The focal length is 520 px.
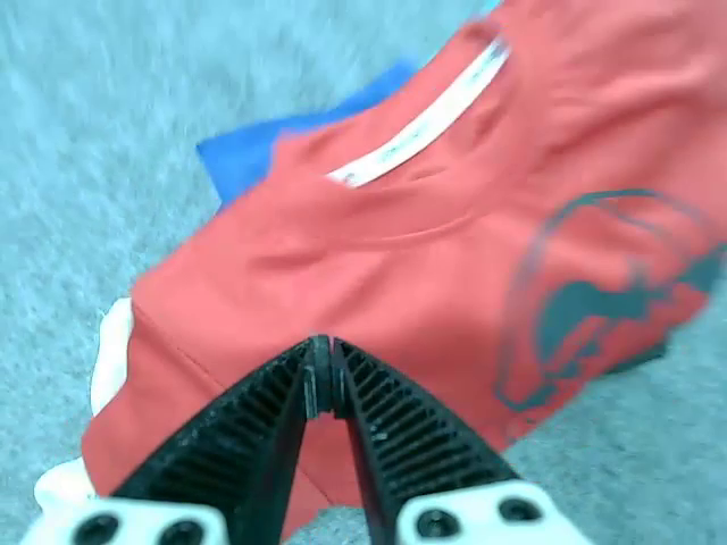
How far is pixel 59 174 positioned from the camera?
0.881 ft

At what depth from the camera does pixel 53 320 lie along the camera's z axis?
0.895ft

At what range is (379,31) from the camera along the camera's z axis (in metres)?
0.270

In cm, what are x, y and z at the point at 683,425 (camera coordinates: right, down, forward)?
(17.8, 8.5, 27.6)

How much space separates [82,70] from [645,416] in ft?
1.133

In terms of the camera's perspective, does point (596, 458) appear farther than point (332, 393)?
Yes

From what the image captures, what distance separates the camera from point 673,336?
274 mm

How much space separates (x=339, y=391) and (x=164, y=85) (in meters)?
0.214

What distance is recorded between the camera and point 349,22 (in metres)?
0.269

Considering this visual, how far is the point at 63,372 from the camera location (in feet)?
0.900

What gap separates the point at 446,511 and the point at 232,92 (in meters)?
0.243

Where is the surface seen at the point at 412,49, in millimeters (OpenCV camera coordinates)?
(33, -113, 270)

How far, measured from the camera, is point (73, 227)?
27.0 centimetres

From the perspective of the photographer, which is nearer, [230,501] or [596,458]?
[230,501]

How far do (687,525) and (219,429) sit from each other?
11.79 inches

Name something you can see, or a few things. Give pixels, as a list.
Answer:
- blue shirt (266, 152)

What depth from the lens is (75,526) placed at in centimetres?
6.9
